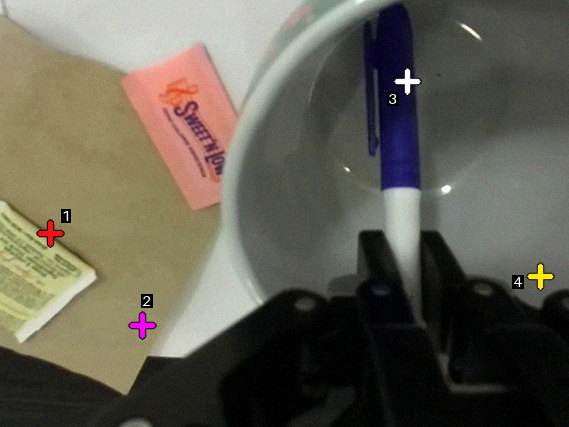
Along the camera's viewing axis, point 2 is 0.27 meters out.
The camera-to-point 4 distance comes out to 0.17 meters.
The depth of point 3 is 0.17 meters.
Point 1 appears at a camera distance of 0.24 meters.
